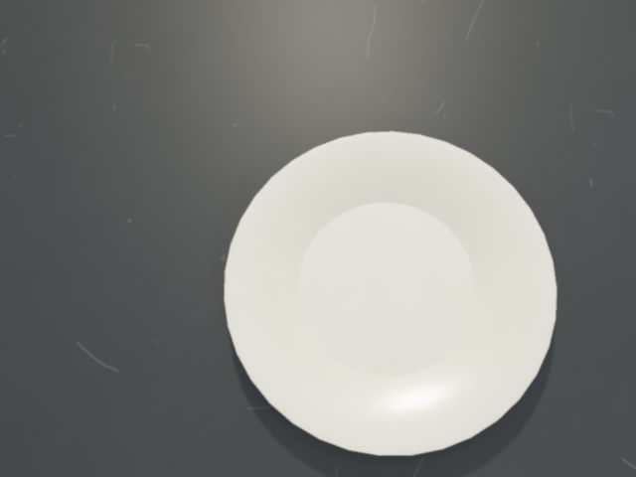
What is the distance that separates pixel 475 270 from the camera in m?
0.27

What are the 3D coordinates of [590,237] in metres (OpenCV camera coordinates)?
(0.132, -0.001, 0.276)

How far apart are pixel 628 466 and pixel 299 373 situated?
147 mm

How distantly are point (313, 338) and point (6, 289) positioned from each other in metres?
0.16

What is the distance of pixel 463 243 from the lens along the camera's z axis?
275 millimetres

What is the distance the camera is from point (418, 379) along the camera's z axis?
256 mm

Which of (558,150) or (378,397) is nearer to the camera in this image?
(378,397)

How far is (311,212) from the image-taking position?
280 millimetres

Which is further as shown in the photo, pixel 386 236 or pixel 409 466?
pixel 386 236

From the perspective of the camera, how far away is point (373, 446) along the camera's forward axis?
0.787 ft

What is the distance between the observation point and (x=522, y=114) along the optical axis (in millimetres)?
297

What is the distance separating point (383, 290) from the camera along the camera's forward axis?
27.1cm

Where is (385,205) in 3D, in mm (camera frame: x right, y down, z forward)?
(33, -16, 283)

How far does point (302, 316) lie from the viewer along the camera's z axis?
270mm

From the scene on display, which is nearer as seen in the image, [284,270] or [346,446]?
[346,446]

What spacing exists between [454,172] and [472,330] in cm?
7.6

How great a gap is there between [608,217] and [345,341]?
142 millimetres

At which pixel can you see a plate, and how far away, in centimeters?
[390,293], 27.0 centimeters
